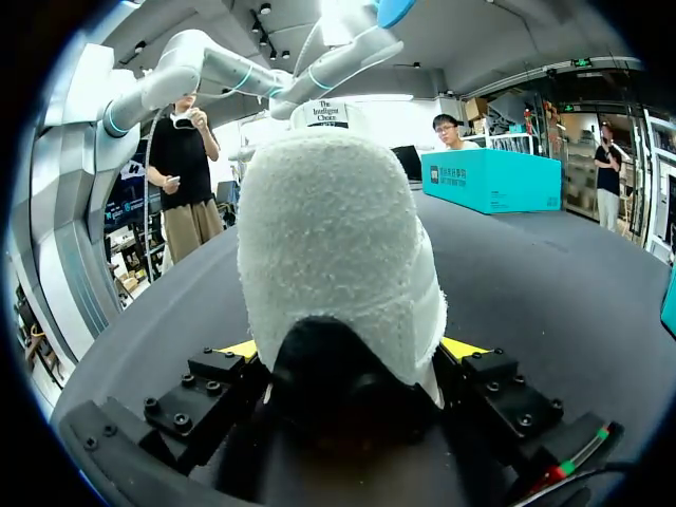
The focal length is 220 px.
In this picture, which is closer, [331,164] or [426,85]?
[331,164]

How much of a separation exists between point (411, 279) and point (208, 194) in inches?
54.78

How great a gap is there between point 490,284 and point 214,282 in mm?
318

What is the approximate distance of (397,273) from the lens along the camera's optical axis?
0.202 feet

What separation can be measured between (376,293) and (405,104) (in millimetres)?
5266

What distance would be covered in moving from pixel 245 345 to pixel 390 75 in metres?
5.505

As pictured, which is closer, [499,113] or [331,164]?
[331,164]

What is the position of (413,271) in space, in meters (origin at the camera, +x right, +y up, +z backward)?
(0.018, -0.004, -0.065)

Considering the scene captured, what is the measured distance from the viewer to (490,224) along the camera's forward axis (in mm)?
338

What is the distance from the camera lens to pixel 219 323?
0.168 meters

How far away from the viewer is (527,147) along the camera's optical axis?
222.8cm

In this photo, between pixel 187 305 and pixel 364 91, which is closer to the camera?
pixel 187 305

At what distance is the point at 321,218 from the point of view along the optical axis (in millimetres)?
55

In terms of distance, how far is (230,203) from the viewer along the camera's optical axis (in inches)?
82.75

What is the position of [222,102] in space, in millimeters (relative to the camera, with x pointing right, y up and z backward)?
(-3046, 3611, -3461)

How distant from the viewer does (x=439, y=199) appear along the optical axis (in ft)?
1.946

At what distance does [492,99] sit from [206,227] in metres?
5.535

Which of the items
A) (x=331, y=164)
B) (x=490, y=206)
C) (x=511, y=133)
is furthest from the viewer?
(x=511, y=133)

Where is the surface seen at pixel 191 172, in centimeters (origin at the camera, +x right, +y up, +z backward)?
(-87.4, 46.8, -88.6)

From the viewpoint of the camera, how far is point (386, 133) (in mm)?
4038

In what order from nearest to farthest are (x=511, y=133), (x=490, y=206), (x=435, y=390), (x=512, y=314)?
(x=435, y=390)
(x=512, y=314)
(x=490, y=206)
(x=511, y=133)

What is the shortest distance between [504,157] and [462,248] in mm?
280

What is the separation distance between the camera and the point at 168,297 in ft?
0.723
